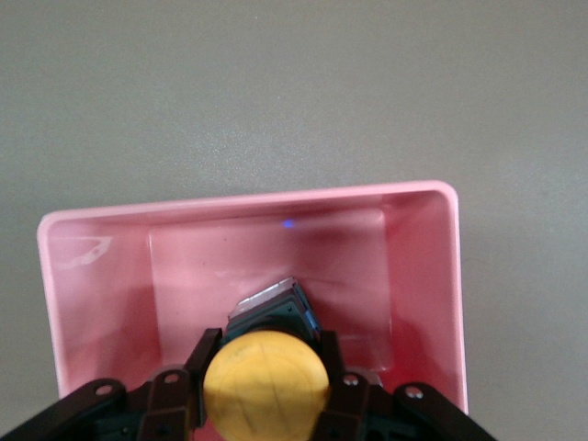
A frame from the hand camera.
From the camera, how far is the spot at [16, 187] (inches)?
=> It's 7.5 in away.
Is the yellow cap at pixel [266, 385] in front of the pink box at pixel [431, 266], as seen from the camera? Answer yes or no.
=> Yes
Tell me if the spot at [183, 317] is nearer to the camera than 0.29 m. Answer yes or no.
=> Yes
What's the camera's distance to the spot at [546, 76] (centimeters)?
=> 18.6 cm from the camera.
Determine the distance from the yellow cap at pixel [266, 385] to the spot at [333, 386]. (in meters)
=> Around 0.022 m, point to point.
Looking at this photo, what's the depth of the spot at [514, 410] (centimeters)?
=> It's roughly 19.6 cm from the lens.
